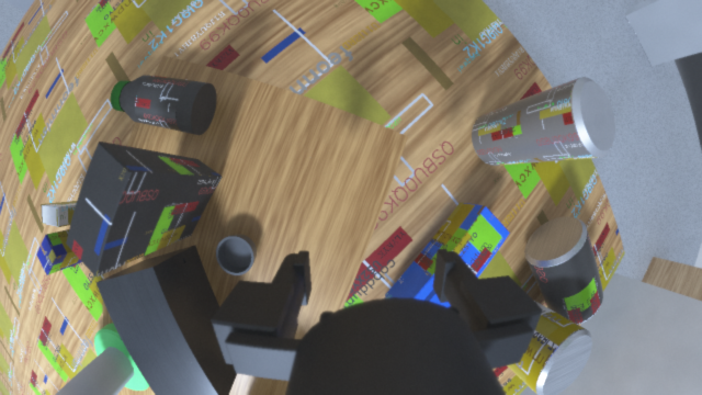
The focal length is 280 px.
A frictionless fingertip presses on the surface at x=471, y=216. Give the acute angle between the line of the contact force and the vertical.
89 degrees

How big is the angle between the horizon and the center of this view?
83 degrees

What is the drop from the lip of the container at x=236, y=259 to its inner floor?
1.3 cm

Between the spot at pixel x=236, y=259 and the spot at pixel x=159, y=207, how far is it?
9.9 cm

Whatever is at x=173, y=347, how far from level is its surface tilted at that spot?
0 degrees

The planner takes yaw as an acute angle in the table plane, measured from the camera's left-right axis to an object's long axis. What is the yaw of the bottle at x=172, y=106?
14 degrees

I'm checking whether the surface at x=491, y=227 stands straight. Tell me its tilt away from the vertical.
90 degrees

